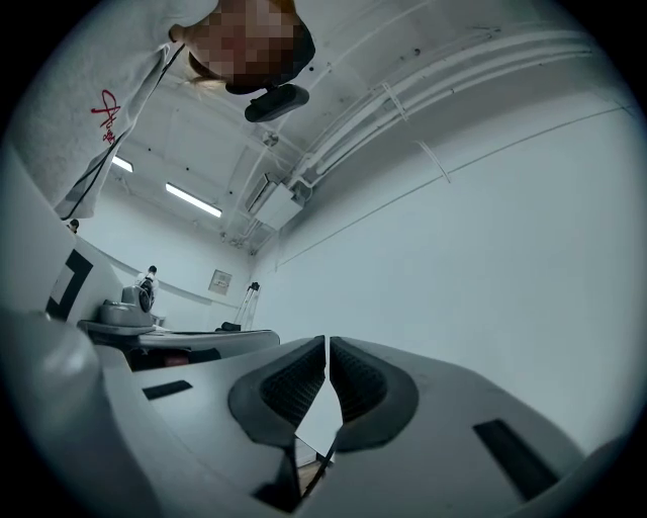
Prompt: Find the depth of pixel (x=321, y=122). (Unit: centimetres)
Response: 148.0 centimetres

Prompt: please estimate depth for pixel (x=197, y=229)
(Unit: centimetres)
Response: 266.6 centimetres

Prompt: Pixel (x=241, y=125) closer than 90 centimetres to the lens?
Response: no

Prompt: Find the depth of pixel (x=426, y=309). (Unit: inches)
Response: 27.4 inches

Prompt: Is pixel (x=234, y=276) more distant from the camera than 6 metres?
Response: no

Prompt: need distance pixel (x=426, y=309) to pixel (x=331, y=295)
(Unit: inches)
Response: 28.8 inches

